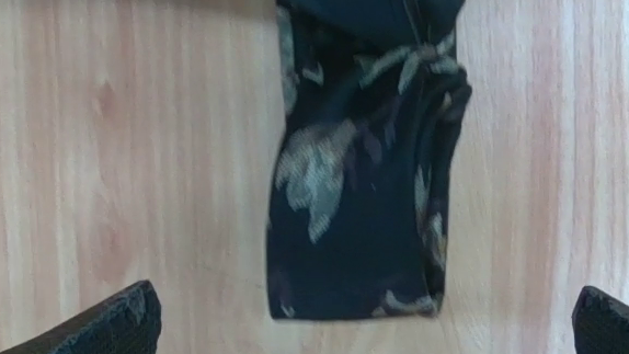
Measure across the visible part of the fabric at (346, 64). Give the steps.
Actual size ≈ 5.4 cm
Opposite edges: (281, 61), (464, 71)
Apparent size = √((464 - 281)² + (71 - 61)²) = 183 px
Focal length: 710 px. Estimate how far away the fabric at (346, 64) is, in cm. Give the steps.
Depth = focal length × actual size / apparent size = 710 × 5.4 / 183 = 21.0 cm
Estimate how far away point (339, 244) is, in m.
0.20
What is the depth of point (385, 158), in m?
0.20
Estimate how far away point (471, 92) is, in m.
0.21
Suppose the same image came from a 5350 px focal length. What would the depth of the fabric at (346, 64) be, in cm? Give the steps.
Depth = focal length × actual size / apparent size = 5350 × 5.4 / 183 = 157.9 cm
